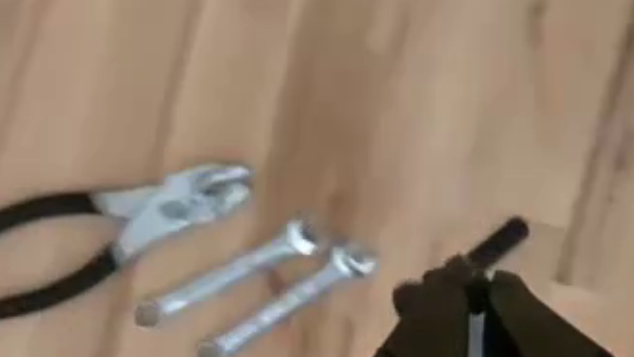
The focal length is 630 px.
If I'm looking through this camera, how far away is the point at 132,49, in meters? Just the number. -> 0.337
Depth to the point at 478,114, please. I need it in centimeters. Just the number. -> 33.5
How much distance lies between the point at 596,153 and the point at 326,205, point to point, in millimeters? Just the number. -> 155
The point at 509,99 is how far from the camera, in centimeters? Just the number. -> 33.4
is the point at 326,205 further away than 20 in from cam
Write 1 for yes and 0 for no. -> 0
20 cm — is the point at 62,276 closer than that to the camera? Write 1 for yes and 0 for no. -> 0
